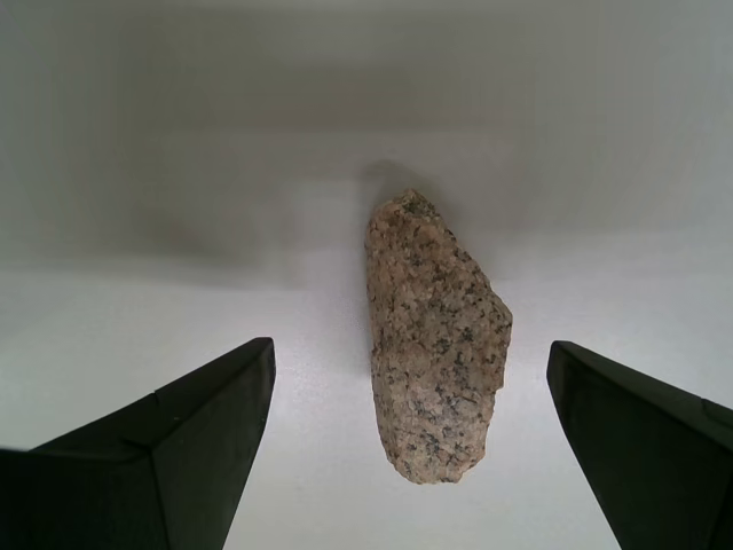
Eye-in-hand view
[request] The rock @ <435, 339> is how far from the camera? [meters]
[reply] 0.108
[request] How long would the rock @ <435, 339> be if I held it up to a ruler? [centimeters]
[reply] 7.0
